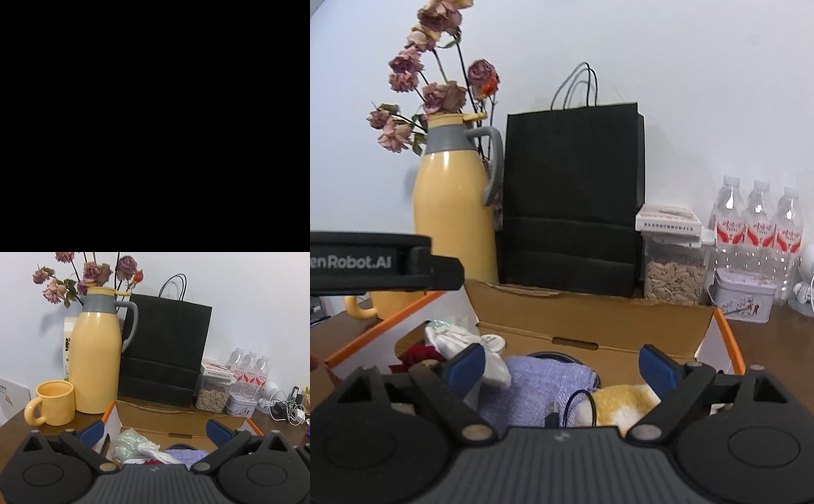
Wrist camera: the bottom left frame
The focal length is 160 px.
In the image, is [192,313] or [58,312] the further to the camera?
[58,312]

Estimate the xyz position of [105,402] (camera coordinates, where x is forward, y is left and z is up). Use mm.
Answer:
(394, 128, -62)

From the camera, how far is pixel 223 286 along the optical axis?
19.60 inches

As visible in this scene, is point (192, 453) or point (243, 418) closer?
point (192, 453)

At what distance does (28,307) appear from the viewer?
566 millimetres

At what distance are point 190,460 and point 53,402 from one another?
29.6 centimetres

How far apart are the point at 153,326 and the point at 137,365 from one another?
131 millimetres

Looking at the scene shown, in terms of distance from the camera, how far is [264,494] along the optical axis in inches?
1.36

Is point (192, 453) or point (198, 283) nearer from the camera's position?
point (192, 453)

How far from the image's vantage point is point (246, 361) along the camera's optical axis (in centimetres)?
55.8

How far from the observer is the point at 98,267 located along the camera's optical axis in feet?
1.055

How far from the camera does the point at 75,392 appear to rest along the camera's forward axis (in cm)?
36.4

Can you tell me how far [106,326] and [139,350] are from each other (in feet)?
0.536

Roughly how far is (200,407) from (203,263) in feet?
1.766

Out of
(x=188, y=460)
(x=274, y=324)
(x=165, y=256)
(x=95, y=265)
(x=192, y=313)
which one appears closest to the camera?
(x=188, y=460)

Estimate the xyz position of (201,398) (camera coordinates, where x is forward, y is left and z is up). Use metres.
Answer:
(0.503, -0.150, -0.067)

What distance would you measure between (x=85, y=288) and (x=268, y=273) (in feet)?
2.339

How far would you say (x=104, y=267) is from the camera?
1.107 ft

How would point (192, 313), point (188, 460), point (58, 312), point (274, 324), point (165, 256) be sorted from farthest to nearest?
point (58, 312) → point (274, 324) → point (165, 256) → point (192, 313) → point (188, 460)

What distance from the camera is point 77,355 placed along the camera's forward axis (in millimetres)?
342

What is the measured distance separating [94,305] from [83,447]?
345mm

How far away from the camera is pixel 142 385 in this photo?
1.692 ft

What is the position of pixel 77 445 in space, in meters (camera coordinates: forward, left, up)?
(0.074, 0.042, -0.036)
